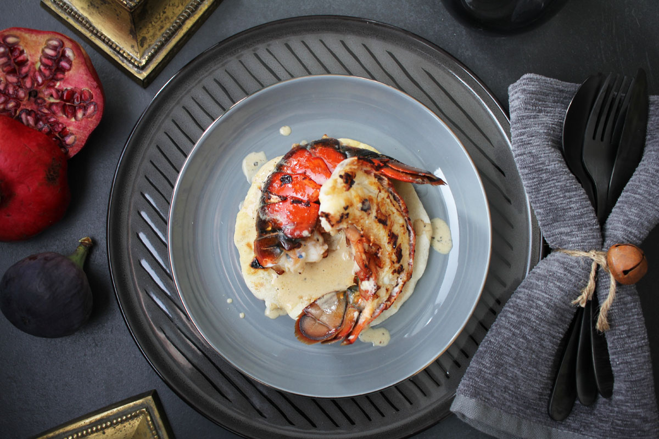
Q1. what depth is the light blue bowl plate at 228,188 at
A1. About 0.405 metres.

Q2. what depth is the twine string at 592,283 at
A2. About 0.366 metres.

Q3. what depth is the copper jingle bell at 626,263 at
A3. About 0.353 metres.

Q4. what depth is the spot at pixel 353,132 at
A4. About 0.405 metres.

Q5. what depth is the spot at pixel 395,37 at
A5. About 0.404 metres.

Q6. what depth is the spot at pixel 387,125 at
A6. About 0.402 metres.

